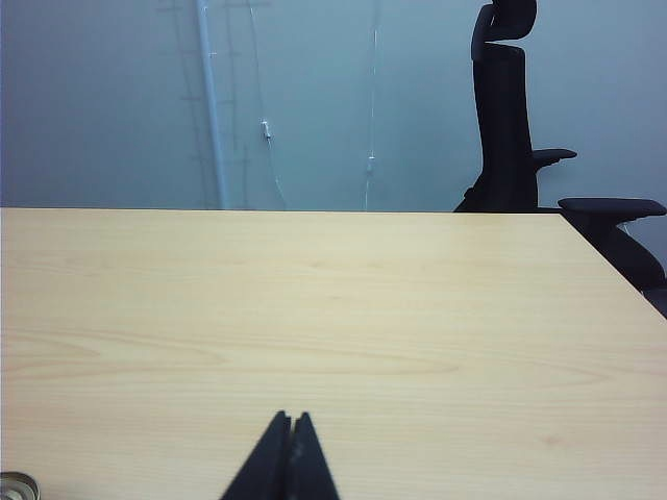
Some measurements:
**Could you estimate how far pixel 63,28 is from the camera? Report lengths in feet. Just the number.**
5.6

**In this picture, how far from the camera is pixel 90,182? Report lengths in feet. Just the number.**
6.4

**How far does the camera sit from pixel 285,21? Report lengths in feet. Just the number.**
5.6

**For this image, determine the depth of pixel 359,166. Report lengths in feet. Just the number.**
6.3

**Depth of pixel 349,42 from the viewer? Report lengths in feet. Just the number.**
5.7

**What distance separates pixel 416,124 from the camera? Report lengths in feet. Just the number.**
6.1

**For this image, determine the depth of pixel 570,90. Report lengths in feet. Just the number.**
5.7

